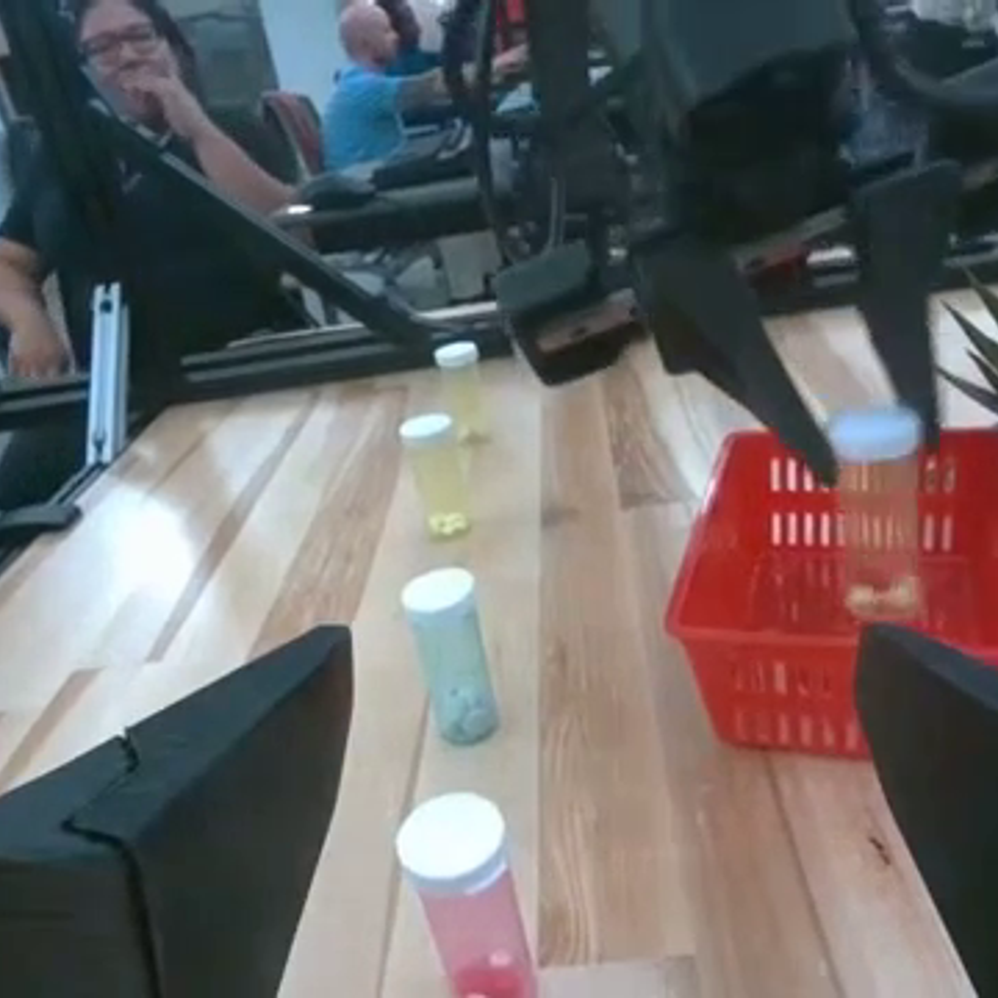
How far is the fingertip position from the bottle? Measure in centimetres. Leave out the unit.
16.9
